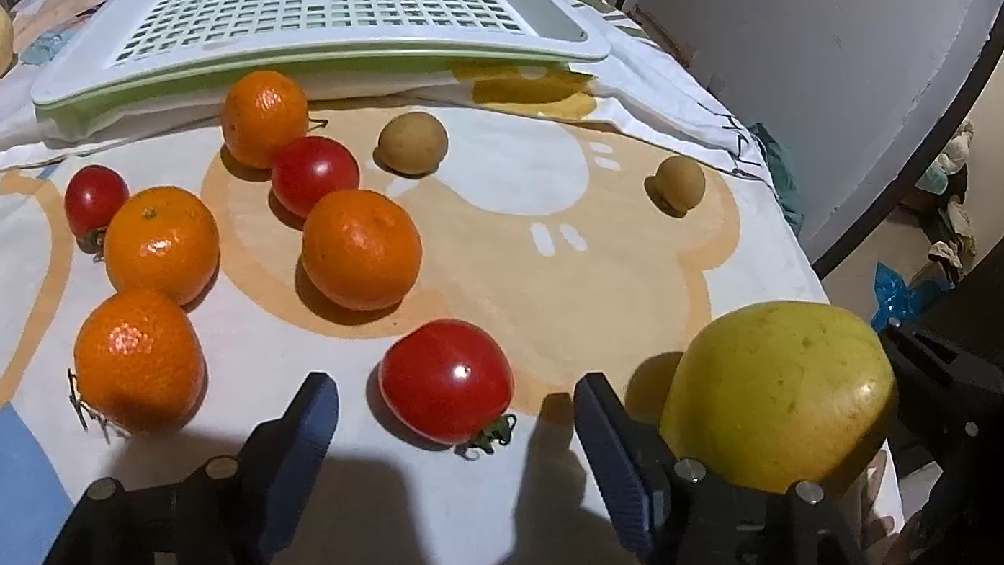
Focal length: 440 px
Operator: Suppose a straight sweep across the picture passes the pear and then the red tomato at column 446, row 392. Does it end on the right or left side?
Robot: left
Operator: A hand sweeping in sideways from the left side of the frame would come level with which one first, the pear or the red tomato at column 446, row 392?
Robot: the red tomato
